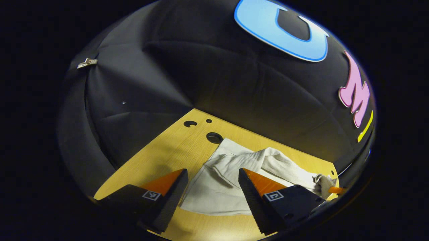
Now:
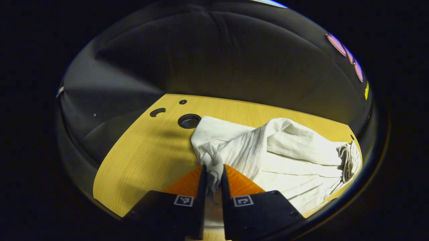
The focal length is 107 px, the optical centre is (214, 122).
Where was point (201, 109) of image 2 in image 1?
[222, 130]
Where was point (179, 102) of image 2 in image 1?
[206, 120]
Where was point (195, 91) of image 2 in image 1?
[219, 114]
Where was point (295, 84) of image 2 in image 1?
[292, 127]
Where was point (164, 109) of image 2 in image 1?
[195, 123]
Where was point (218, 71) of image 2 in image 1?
[244, 107]
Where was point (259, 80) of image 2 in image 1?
[268, 120]
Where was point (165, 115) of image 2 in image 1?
[196, 129]
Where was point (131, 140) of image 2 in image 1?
[168, 141]
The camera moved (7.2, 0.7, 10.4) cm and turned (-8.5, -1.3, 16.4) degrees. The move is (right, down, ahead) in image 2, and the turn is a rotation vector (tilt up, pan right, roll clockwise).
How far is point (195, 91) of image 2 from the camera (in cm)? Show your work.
Match in image 1: (219, 114)
Lens distortion: too large to triangulate
Estimated depth ≈ 31.2 cm
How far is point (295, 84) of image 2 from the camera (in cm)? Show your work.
Match in image 1: (292, 127)
Lens distortion: too large to triangulate
Estimated depth ≈ 21.0 cm
